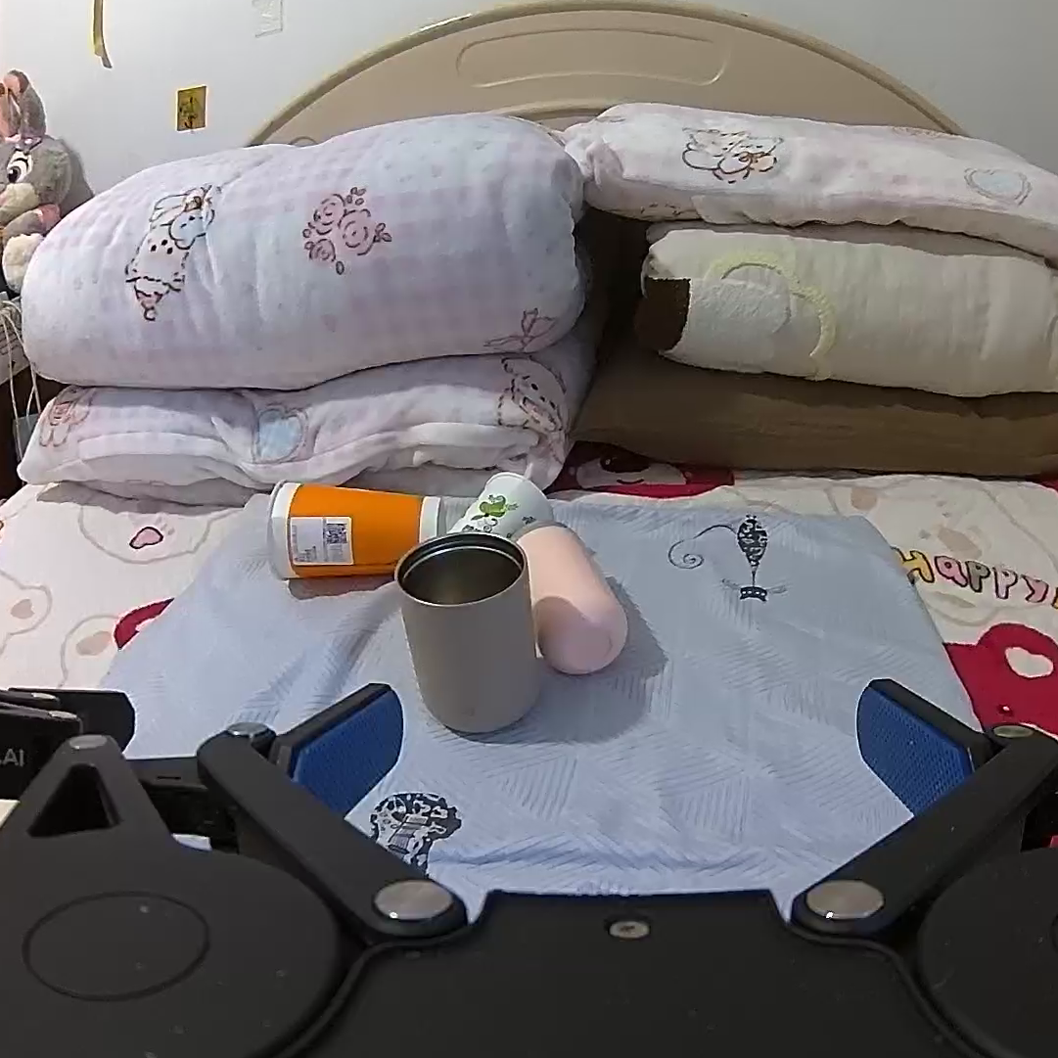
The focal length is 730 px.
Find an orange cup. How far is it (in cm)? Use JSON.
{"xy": [328, 531], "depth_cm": 52.6}
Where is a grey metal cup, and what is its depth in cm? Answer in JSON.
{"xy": [464, 563], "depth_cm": 42.9}
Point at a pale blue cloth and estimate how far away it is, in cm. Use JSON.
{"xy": [697, 766], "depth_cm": 41.0}
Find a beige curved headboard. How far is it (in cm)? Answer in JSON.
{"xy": [556, 64], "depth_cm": 93.6}
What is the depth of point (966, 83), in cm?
93.0
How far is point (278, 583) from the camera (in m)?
0.561
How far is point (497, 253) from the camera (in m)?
0.580
